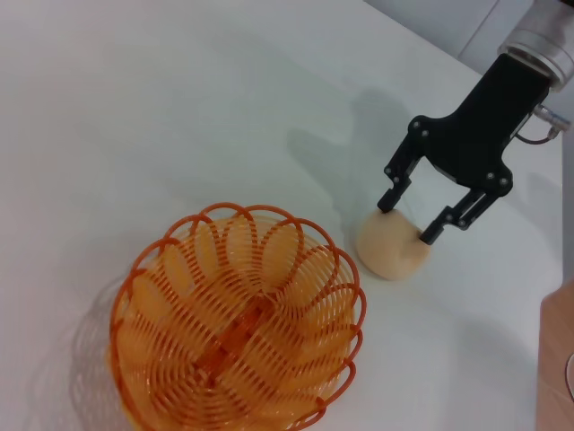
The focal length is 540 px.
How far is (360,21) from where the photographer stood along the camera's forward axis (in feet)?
2.57

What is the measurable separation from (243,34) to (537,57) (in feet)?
1.14

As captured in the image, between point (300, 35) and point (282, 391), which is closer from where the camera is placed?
point (282, 391)

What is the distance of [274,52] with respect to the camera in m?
0.62

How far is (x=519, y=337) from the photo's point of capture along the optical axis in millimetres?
466

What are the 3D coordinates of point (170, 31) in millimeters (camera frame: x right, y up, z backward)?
(-112, 189, -560)

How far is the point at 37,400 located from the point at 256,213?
0.627ft

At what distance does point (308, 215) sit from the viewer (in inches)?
18.04

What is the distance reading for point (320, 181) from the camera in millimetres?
496

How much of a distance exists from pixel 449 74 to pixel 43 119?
577 millimetres

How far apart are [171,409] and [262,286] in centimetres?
10.7

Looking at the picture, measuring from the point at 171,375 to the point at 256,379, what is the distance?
5.0 centimetres

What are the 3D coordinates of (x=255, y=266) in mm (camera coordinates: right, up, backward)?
(-18, -34, -377)

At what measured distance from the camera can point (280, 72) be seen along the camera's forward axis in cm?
59.7

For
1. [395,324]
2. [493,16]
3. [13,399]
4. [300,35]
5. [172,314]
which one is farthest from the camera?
[493,16]

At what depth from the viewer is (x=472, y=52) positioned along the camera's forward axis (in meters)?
0.84

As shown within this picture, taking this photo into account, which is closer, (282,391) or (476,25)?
(282,391)

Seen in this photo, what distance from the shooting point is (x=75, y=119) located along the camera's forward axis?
42.3cm

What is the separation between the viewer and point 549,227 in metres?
0.61

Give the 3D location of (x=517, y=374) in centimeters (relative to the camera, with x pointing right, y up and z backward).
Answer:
(18.7, -12.4, -43.5)

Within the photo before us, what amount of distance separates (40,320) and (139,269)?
6.3 centimetres

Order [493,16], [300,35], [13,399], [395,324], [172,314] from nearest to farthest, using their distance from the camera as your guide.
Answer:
[13,399] → [172,314] → [395,324] → [300,35] → [493,16]

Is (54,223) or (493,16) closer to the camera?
(54,223)
